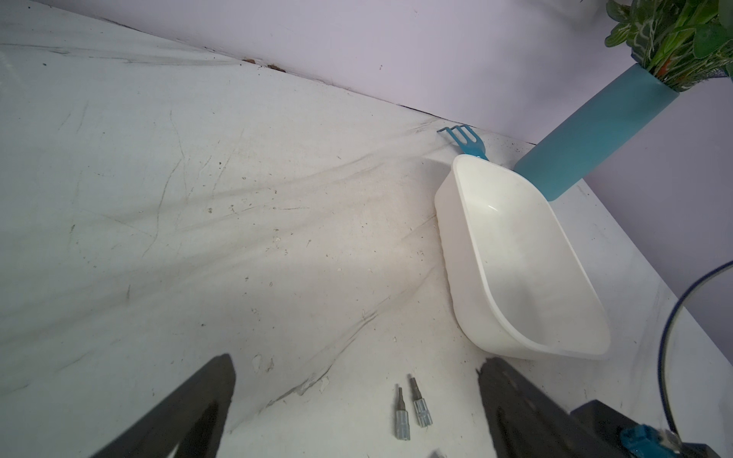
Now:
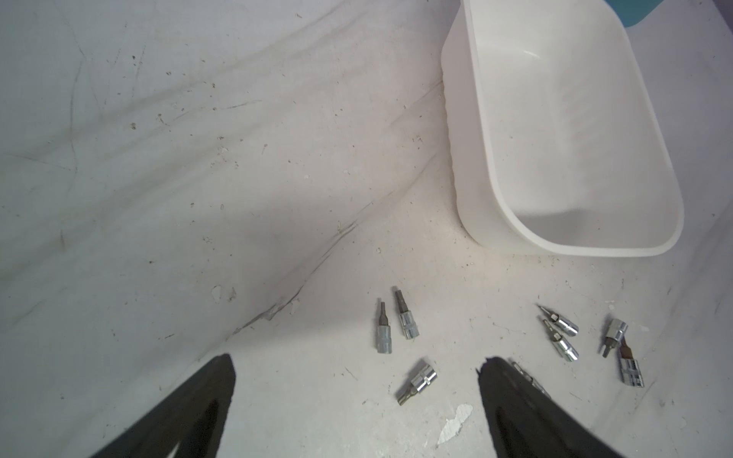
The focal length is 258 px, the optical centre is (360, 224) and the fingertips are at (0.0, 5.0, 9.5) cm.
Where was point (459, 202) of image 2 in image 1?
[455, 306]
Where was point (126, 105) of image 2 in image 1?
[208, 195]
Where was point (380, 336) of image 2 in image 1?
[399, 421]
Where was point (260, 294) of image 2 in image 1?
[294, 368]
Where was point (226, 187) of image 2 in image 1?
[276, 268]
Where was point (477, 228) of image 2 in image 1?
[471, 329]
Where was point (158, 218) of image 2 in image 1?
[216, 287]
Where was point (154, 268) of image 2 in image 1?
[204, 331]
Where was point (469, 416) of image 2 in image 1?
out of view
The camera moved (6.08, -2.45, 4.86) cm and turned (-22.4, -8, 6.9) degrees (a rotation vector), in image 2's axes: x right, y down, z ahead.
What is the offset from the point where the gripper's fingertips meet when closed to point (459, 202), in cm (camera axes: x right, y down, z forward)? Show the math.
Match in image 1: (455, 306)
Lens distortion: small
Without the rotation = (455, 306) rotated by (22.4, 8, -6.9) degrees = (498, 190)
Shift in x = 498 - 459 = 39 px
Pixels from centre = 498 - 360 = 138 px
Depth = (focal length * move right - pixels from centre * move ahead) / shift = (258 * 6.08 - 138 * 4.86) / 39 = (1568.64 - 670.68) / 39 = 897.96 / 39 = 23.0 cm
Right of the camera = (x - centre x) * depth / focal length = (459 - 360) * 23.0 / 258 = 8.8 cm
Down from the camera = (y - centre y) * depth / focal length = (202 - 224) * 23.0 / 258 = -2.0 cm
From the fingertips = (right, down, depth) - fingertips = (8.8, -2.0, 23.0) - (0.0, 5.0, 9.5) = (8.8, -7.0, 13.5) cm
Between the fingers? no
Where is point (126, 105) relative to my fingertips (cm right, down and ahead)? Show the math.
Match in image 1: (208, 195)
Lens distortion: small
Without the rotation = (208, 195) rotated by (22.4, 8, -6.9) degrees = (231, 107)
Shift in x = 231 - 126 = 105 px
Pixels from centre = 231 - 360 = -129 px
Depth = (focal length * move right - pixels from centre * move ahead) / shift = (258 * 6.08 - (-129) * 4.86) / 105 = (1568.64 - (-626.94)) / 105 = 2195.58 / 105 = 20.9 cm
Right of the camera ≈ -19.0 cm
Down from the camera ≈ -9.1 cm
From the fingertips = (right, down, depth) - fingertips = (-19.0, -9.1, 20.9) - (0.0, 5.0, 9.5) = (-19.0, -14.1, 11.4) cm
Between the fingers? no
